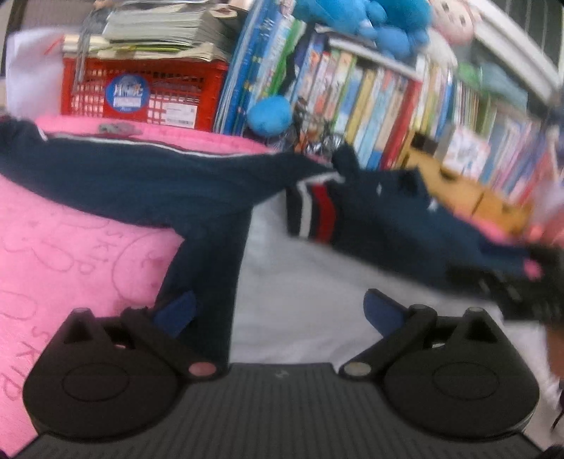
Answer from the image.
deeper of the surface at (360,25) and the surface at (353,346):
The surface at (360,25)
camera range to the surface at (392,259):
23.9 cm
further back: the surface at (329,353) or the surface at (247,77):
The surface at (247,77)
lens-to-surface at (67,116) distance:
37.3 cm
